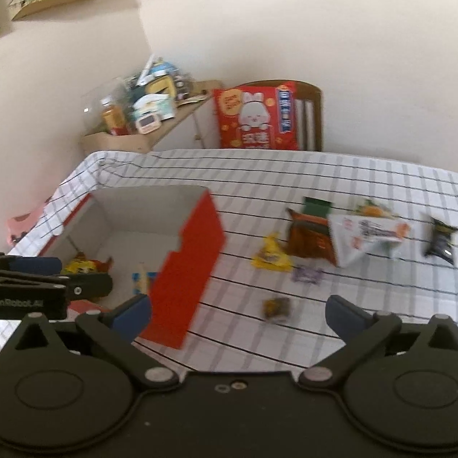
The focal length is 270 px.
**In the photo, compared with the small brown sweet, is the white packet at (365, 233) down or up? Answer in JSON.**
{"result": "up"}

**Horizontal direction for moving the white packet at (365, 233) to the small brown sweet? (left/right)
Answer in JSON.**
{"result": "left"}

**Toward which side of the frame must the black packet at (440, 241) be moved to get to the white packet at (365, 233)? Say left or right. Answer in JSON.**
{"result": "left"}

**As the image shows it, is the yellow packet at (270, 257) left or right of the black packet at (440, 241)? Answer in JSON.**
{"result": "left"}

**How should the red cardboard box at (191, 270) be displaced, using the camera's left/right, up/down and forward/back directions, so that it sits where the yellow packet at (270, 257) is? Report lengths in inches. A rough figure will do. Count right and down and forward as positive. Answer in JSON.**
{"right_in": 4, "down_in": -1, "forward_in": 1}

